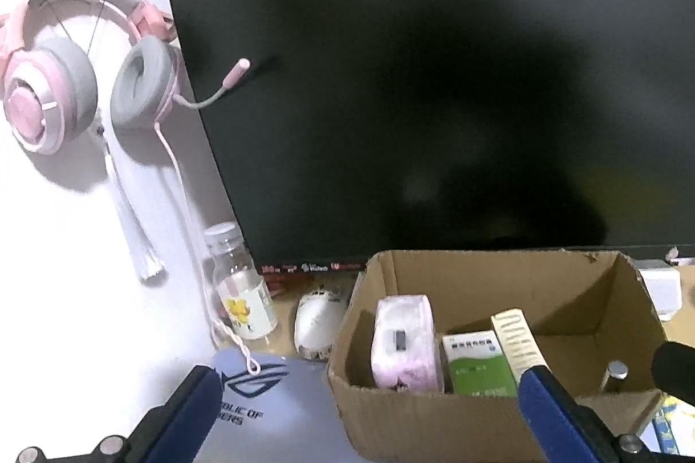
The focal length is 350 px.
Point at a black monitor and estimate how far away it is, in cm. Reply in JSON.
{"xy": [472, 70], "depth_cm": 21.2}
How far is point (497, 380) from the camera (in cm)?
24.1
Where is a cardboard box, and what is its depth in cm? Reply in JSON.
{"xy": [586, 304], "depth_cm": 29.0}
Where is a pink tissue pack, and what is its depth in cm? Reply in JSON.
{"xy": [405, 350], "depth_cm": 20.1}
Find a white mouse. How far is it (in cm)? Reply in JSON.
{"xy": [323, 307], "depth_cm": 38.4}
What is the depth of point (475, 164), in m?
0.256
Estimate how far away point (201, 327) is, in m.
0.420
